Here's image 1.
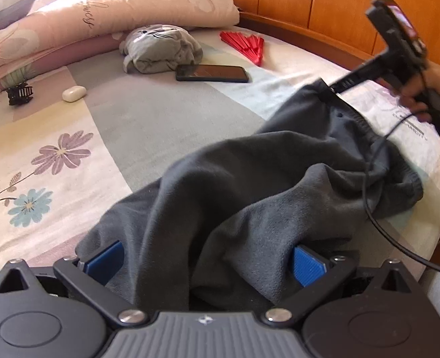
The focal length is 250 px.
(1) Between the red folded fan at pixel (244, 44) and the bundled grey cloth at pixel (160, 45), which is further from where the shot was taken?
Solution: The red folded fan.
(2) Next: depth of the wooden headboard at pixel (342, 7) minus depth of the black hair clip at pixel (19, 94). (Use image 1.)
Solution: 16.0 cm.
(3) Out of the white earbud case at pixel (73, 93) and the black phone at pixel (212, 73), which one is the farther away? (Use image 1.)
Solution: The black phone.
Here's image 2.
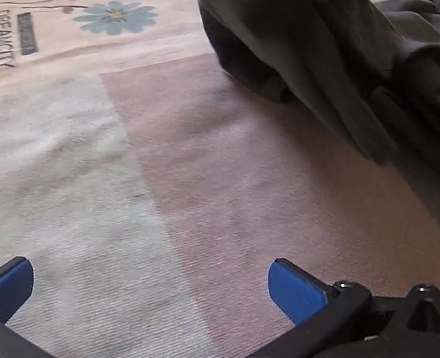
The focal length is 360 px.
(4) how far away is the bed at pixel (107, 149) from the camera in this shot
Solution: 20.4 cm.
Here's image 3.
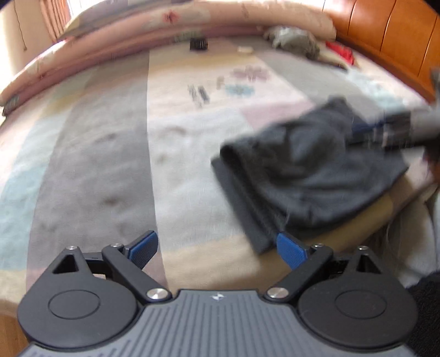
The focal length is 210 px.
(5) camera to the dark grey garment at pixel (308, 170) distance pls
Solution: 25.1 cm.
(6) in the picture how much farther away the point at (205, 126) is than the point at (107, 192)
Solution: 7.6 cm.
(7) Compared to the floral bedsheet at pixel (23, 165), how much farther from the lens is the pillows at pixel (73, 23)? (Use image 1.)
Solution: 21.1 cm.
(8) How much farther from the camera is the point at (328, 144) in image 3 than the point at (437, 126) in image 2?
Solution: 5.2 cm.
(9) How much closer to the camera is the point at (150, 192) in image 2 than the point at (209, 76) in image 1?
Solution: 31.9 cm.
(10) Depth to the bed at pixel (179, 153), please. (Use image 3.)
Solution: 30.5 cm.
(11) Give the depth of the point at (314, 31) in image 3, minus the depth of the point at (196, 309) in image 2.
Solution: 58.9 cm.
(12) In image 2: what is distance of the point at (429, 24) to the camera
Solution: 37.6 cm.
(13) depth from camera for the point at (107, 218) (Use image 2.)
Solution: 17.9 cm.
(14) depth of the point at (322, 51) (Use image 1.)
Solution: 72.3 cm.
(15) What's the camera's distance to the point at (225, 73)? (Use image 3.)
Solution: 49.6 cm.
